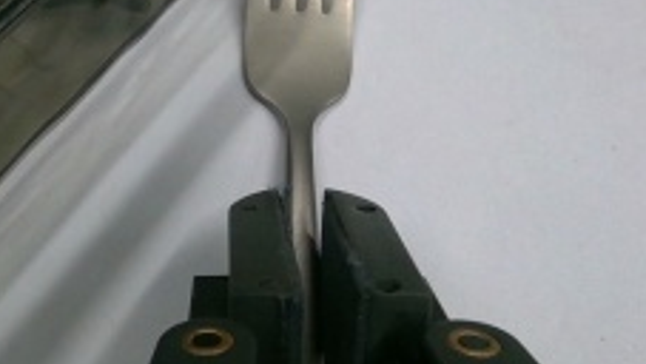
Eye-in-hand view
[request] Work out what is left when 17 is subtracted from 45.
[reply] Subtracting 17 from 45 leaves 28.
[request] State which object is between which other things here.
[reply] The fork, between the black jaws.
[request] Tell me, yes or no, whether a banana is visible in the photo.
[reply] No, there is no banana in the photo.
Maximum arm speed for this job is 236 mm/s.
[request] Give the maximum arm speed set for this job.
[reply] 236 mm/s
[request] Give an estimate of the distance between the silver fork at (x=300, y=21) and the spot at (x=320, y=143). Answer in mm.
[reply] 31
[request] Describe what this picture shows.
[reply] A silver fork is held upright in the frame between two black gripper jaws, above a white surface with soft folds.
